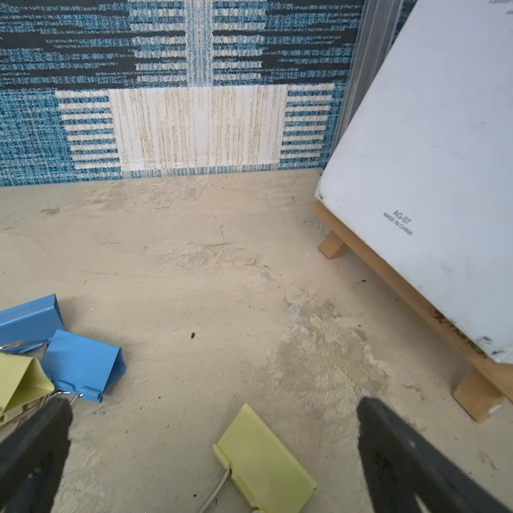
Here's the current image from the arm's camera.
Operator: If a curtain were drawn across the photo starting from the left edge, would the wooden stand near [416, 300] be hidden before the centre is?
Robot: no
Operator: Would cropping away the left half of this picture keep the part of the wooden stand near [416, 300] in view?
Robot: yes
